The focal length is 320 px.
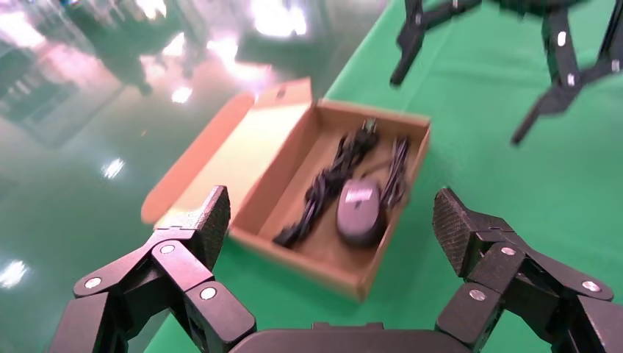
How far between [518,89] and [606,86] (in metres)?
0.103

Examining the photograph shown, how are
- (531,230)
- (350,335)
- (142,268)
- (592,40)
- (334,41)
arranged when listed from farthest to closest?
(334,41)
(592,40)
(531,230)
(142,268)
(350,335)

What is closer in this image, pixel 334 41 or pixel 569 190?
pixel 569 190

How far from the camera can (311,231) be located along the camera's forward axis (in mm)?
426

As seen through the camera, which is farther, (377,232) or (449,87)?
(449,87)

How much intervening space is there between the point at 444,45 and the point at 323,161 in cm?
30.9

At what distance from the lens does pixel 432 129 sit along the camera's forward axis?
46.8 cm

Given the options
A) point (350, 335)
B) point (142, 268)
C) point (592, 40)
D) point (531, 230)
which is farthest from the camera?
point (592, 40)

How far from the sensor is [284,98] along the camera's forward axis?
584 millimetres

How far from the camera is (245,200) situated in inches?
16.95

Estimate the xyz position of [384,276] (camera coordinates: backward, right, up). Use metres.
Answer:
(-0.371, 0.084, -0.112)

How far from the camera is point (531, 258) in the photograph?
0.343 ft

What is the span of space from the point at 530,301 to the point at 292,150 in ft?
1.306

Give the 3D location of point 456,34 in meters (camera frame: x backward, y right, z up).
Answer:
(-0.570, 0.259, 0.263)

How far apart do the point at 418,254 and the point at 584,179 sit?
212 millimetres

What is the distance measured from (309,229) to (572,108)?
1.276ft

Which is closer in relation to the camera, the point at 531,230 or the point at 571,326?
the point at 571,326

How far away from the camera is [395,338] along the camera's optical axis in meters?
0.072

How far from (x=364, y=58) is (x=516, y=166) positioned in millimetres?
331

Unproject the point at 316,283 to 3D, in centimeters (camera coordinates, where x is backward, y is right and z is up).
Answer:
(-38.8, 0.5, -12.5)

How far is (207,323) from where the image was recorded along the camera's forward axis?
0.261 feet

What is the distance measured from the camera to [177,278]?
9.4 centimetres

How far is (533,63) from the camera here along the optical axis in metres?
0.487
